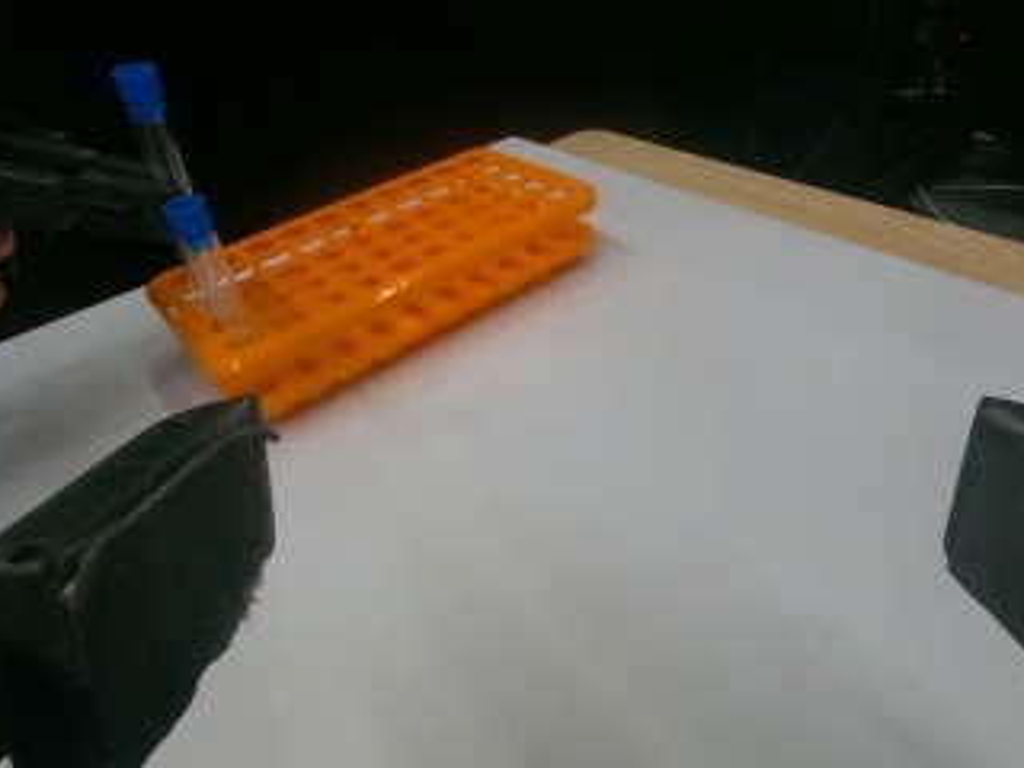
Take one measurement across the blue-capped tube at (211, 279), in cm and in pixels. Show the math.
Real size ≈ 7.3 cm
Opposite edges: (179, 196), (237, 345)
Apparent size = √((237 - 179)² + (345 - 196)²) = 160 px
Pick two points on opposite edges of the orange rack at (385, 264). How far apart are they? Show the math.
Real size ≈ 24.1 cm
Opposite edges: (193, 357), (585, 183)
Apparent size = √((585 - 193)² + (357 - 183)²) = 429 px
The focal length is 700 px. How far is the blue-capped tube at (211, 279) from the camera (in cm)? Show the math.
Distance from the camera = focal length · real size / apparent size = 700 · 7.3 / 160 = 31.9 cm
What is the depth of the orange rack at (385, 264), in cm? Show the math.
Distance from the camera = focal length · real size / apparent size = 700 · 24.1 / 429 = 39.3 cm
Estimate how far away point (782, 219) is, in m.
0.500
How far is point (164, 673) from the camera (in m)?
0.067
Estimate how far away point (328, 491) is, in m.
0.314
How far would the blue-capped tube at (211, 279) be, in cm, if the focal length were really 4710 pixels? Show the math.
Distance from the camera = focal length · real size / apparent size = 4710 · 7.3 / 160 = 214.9 cm
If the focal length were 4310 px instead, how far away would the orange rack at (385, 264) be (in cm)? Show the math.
Distance from the camera = focal length · real size / apparent size = 4310 · 24.1 / 429 = 242.1 cm
